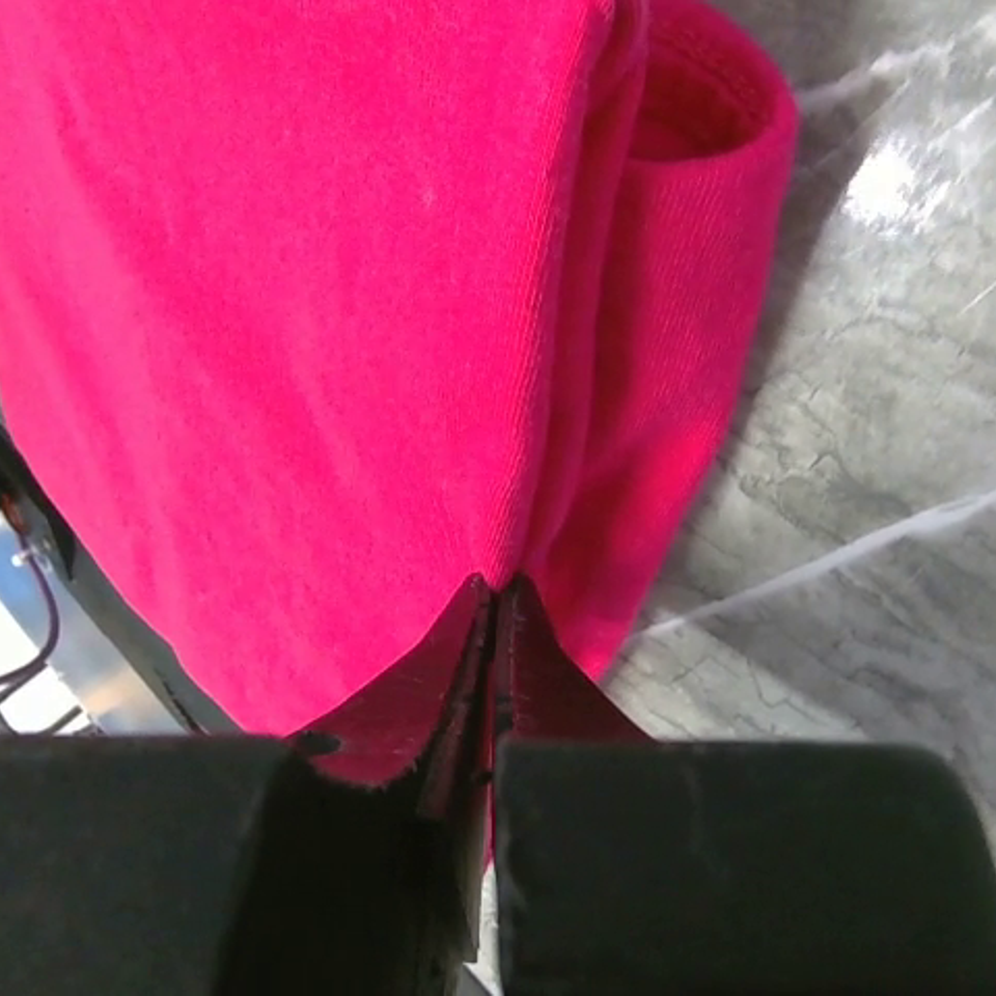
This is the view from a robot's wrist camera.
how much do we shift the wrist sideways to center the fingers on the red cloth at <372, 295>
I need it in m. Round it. 0.02 m left
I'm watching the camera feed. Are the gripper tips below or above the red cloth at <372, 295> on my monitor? below
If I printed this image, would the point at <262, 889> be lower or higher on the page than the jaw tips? lower
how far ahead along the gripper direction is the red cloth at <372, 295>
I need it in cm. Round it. 2 cm
